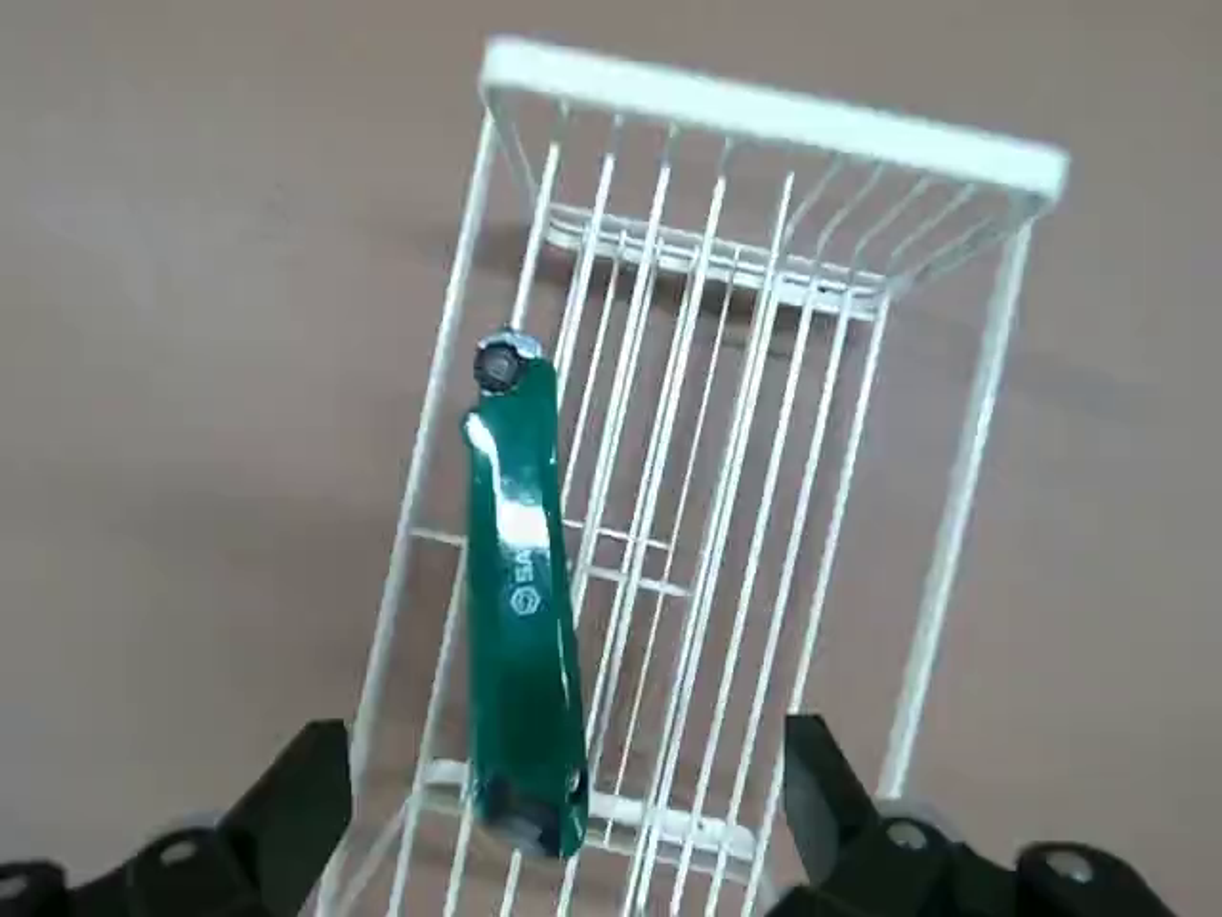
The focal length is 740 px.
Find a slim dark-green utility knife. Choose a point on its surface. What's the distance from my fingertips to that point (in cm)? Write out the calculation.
Where the fingertips would meet: at (572, 721), depth ≈ 15.6 cm
Slim dark-green utility knife: at (527, 734), depth ≈ 22.1 cm
Forward = object depth - fingertip depth = 22.1 - 15.6 = 6.5 cm
Right of the fingertips ≈ -1.7 cm
Down from the fingertips ≈ 2.7 cm
Total distance = √(forward² + right² + down²) = √(6.5² + (-1.7)² + 2.7²) = 7.2 cm
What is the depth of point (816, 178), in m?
0.39
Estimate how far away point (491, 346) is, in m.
0.23
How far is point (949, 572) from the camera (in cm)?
23.6
